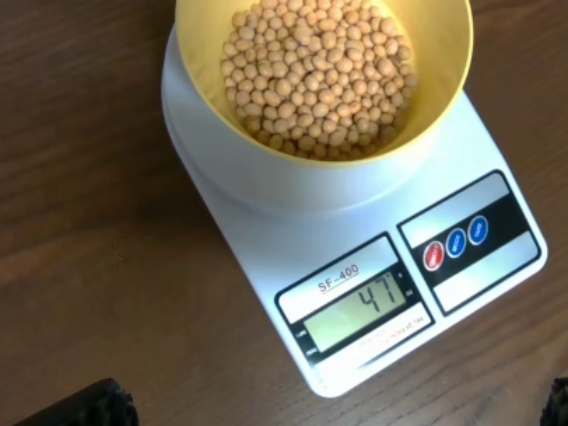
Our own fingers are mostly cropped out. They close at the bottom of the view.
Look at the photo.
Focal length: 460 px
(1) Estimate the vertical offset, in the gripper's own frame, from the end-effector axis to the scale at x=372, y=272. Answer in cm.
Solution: Down 4.0 cm
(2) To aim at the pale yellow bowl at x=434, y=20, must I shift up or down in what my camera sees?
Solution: Up
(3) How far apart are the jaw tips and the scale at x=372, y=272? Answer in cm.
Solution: 14.3 cm
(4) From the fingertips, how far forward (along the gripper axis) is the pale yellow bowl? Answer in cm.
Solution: 16.1 cm
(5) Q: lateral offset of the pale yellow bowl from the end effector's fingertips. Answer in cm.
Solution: Right 4.2 cm
